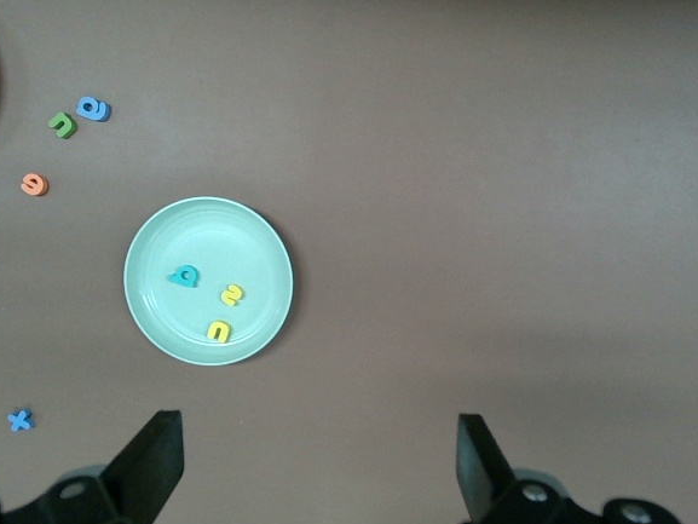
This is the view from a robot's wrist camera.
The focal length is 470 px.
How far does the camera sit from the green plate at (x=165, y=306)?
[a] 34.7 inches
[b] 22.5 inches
b
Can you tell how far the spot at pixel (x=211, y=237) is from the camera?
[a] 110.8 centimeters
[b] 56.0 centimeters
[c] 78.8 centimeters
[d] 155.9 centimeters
b
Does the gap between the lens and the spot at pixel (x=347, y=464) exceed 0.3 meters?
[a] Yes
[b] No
a
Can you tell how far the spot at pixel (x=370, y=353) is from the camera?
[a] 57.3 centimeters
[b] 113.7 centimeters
a
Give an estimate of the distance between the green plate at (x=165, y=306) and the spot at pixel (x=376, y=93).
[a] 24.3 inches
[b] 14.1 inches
b
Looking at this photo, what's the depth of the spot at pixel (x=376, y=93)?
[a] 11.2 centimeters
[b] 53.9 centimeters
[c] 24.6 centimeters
b
